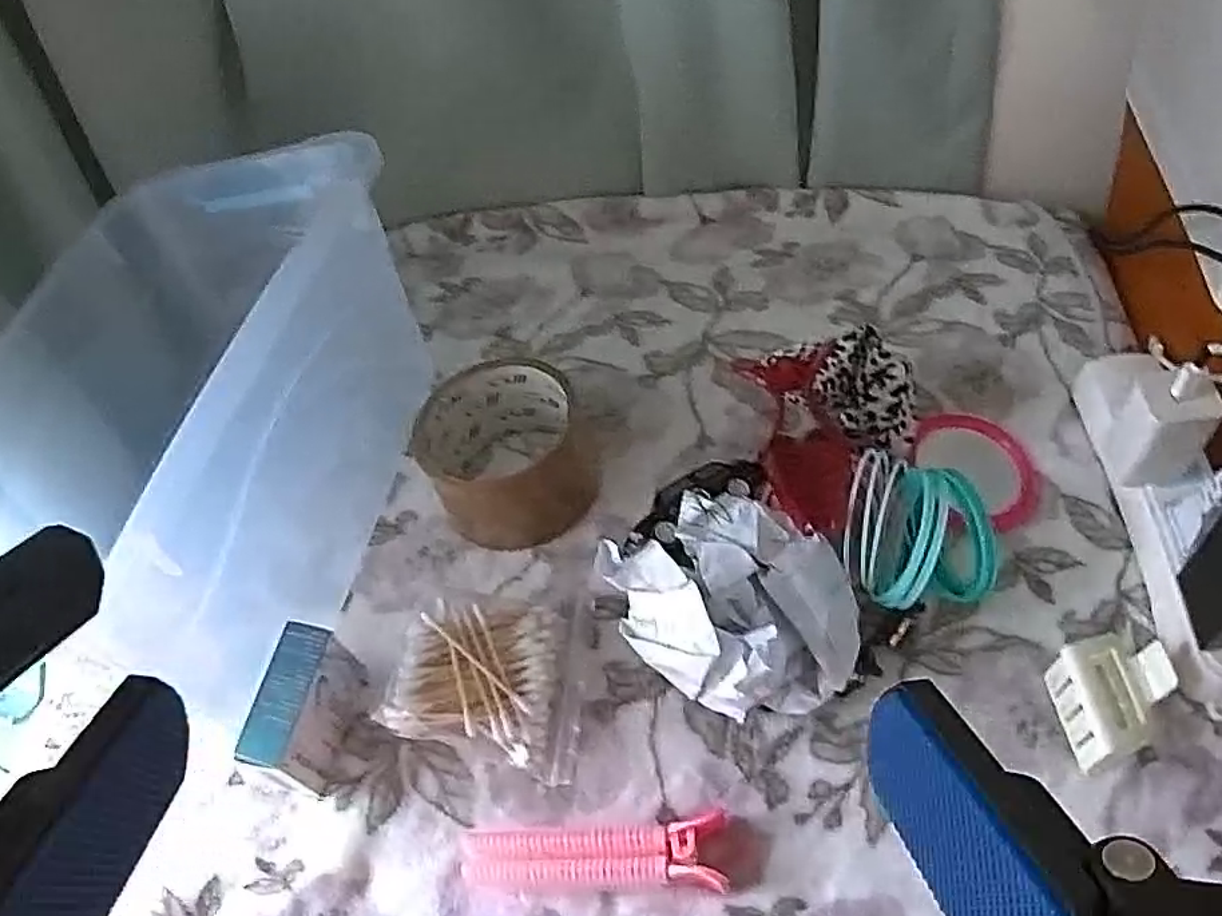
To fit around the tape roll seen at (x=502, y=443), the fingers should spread 7.8 cm.
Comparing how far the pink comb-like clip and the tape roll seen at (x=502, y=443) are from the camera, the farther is the tape roll.
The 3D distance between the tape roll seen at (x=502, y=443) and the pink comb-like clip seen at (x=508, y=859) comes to 22.7 cm.
